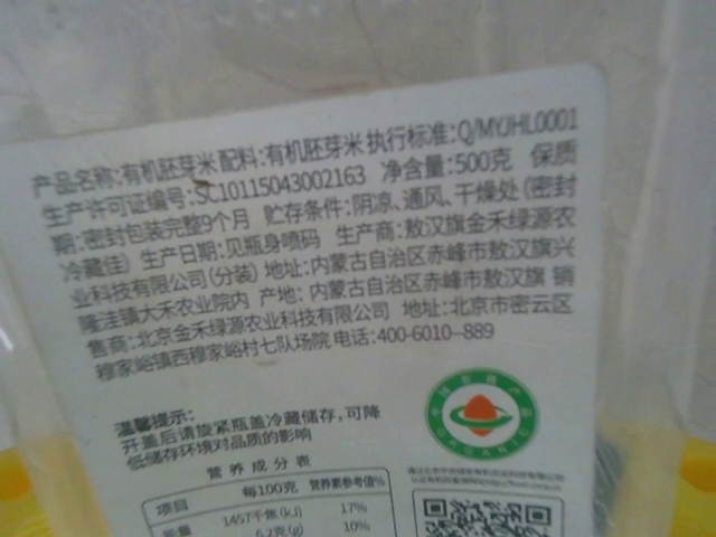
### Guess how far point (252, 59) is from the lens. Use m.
Approximately 0.093 metres.

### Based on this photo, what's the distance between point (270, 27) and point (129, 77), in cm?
Straight line: 3.3 centimetres.

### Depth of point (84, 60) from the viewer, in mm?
Looks like 94 millimetres.

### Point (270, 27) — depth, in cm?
The depth is 9.1 centimetres.

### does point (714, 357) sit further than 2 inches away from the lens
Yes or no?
yes

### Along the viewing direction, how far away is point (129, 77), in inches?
It's about 3.7 inches away.

